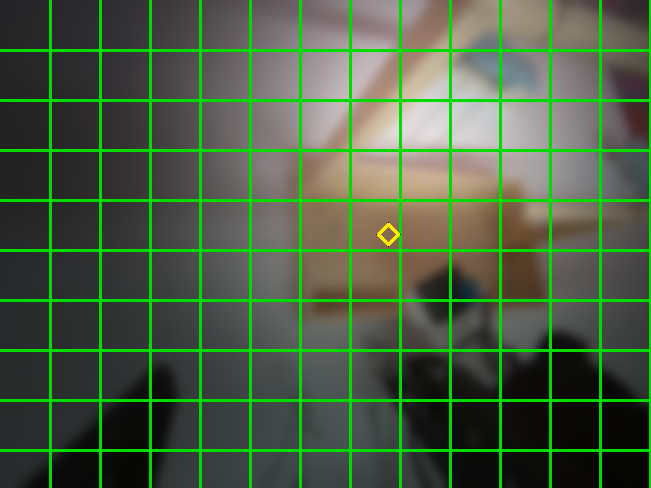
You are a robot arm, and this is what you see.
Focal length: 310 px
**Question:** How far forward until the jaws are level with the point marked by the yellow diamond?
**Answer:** About 246 millimeters.

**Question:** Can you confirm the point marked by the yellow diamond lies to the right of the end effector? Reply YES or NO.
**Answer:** YES.

